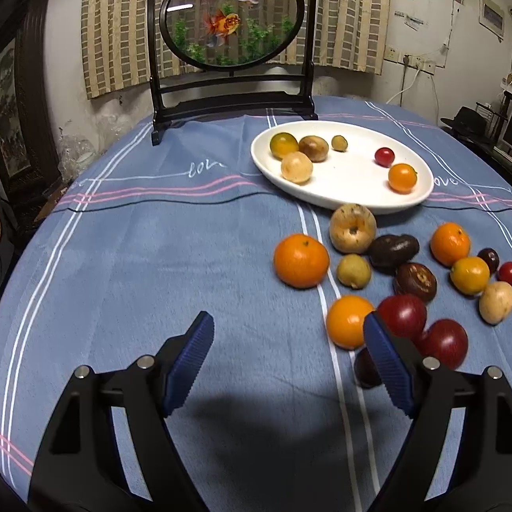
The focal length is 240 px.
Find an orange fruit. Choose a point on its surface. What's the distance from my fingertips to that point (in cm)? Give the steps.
Where the fingertips would meet: at (286, 312), depth ≈ 13.1 cm
Orange fruit: at (347, 321), depth ≈ 14.4 cm
Ahead = object depth - fingertip depth = 14.4 - 13.1 = 1.3 cm
Right of the fingertips ≈ 3.8 cm
Down from the fingertips ≈ 1.0 cm
Distance = √(ahead² + right² + down²) = √(1.3² + 3.8² + 1.0²) = 4.1 cm
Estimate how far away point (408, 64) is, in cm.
88.4
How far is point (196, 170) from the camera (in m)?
0.308
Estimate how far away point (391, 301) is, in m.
0.152
